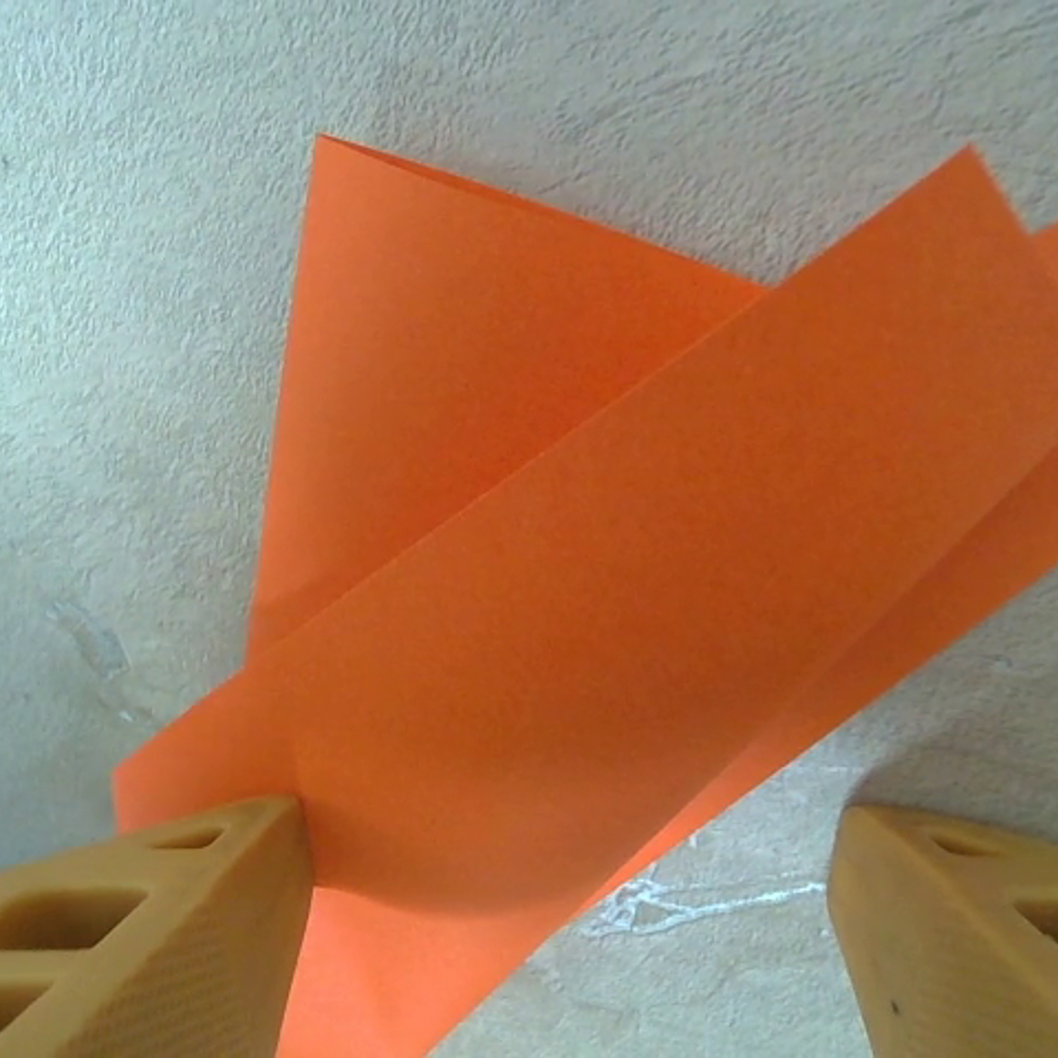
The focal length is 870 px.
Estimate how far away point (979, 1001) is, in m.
0.066
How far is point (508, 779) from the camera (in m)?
0.084
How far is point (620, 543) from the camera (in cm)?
7.4
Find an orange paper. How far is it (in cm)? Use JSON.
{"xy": [646, 618], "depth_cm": 7.5}
